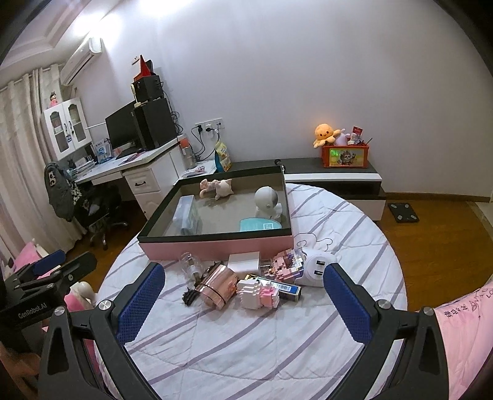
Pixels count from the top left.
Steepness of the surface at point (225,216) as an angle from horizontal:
1°
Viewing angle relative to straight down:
58°
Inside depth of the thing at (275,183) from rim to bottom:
2.0 inches
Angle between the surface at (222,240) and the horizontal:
81°
